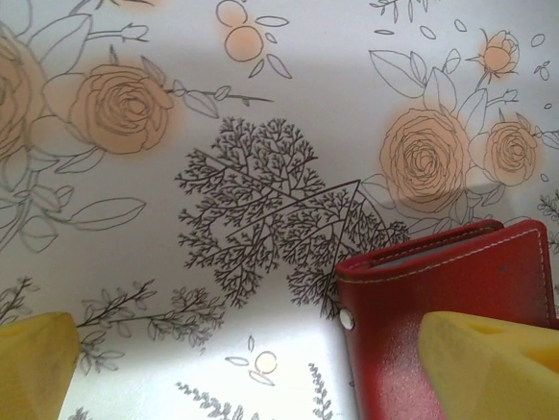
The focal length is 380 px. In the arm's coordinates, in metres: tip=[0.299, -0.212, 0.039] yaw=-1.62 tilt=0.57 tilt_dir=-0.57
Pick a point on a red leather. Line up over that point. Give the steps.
Red leather: pixel (494, 275)
Spot straight below the gripper: (237, 302)
Error right in the image ≈ 0.080 m
Error up in the image ≈ 0.006 m
Image right, in the arm's axes = (cos(yaw), sin(yaw)) = (cos(-1.62), sin(-1.62)) = (-0.049, -0.999)
Image up, in the arm's axes = (-sin(yaw), cos(yaw)) = (0.999, -0.049)
Move = error right × image right + error up × image up = 0.080 × (-0.049, -0.999) + 0.006 × (0.999, -0.049) = (0.002, -0.080) m
New position = tip + move = (0.299, -0.212) + (0.002, -0.080) = (0.301, -0.292) m
Distance to move = √(0.002² + (-0.080)²) = 0.080 m
Already lined up (within 0.02 m)? 0.080 ≥ 0.02, so no
